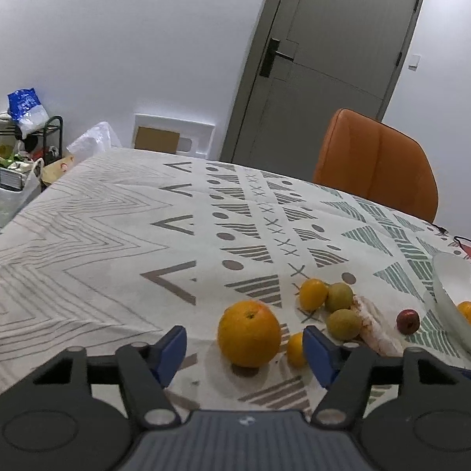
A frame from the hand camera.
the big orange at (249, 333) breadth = 40 millimeters
